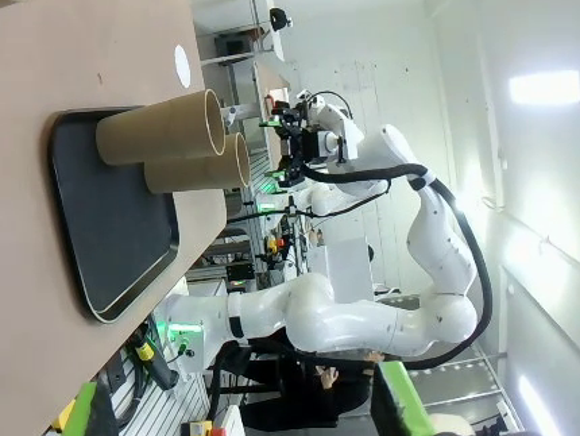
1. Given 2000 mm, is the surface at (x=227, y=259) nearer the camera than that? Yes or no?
no
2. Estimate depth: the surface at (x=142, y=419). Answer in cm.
approx. 90.4 cm
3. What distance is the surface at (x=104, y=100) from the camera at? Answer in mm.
approx. 640 mm
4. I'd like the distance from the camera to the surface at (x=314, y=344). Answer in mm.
approx. 1040 mm
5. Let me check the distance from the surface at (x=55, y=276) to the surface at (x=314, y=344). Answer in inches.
approx. 26.4 in
